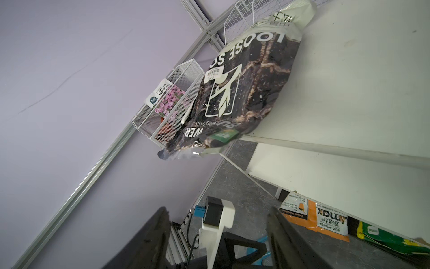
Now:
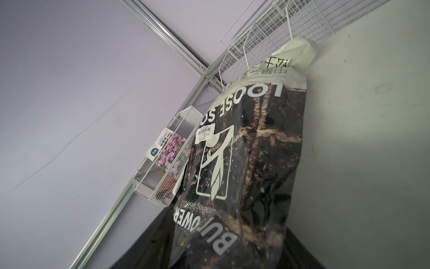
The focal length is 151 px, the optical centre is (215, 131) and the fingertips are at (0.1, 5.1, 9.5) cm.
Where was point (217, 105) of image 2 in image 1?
[227, 51]
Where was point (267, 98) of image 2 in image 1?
[271, 43]
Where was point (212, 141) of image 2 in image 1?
[220, 79]
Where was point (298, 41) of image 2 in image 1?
[303, 1]
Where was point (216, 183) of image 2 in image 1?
[223, 106]
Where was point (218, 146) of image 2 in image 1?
[226, 82]
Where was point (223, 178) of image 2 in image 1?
[229, 101]
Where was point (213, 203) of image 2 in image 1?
[221, 118]
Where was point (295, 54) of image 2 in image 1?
[298, 13]
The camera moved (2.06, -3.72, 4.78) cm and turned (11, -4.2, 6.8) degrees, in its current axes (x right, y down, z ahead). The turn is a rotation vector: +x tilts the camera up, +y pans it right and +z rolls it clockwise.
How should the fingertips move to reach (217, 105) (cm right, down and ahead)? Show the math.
Match in image 1: (227, 51)
Lens distortion: small, but non-square pixels can throw off triangulation
Depth by eye ≈ 18.9 cm
Right of the camera ≈ 0.2 cm
Down from the camera ≈ -2.9 cm
Offset = (right, down, depth) - fingertips = (0.2, -2.9, 18.9) - (0.1, 5.1, 9.5) = (0.1, -8.0, 9.4) cm
Between the fingers? no
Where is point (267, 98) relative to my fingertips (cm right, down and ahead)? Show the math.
Match in image 1: (271, 43)
Lens distortion: small, but non-square pixels can throw off triangulation
Depth by eye ≈ 11.7 cm
Right of the camera ≈ 4.0 cm
Down from the camera ≈ -2.3 cm
Offset = (right, down, depth) - fingertips = (4.0, -2.3, 11.7) - (0.1, 5.1, 9.5) = (3.9, -7.4, 2.2) cm
Between the fingers? no
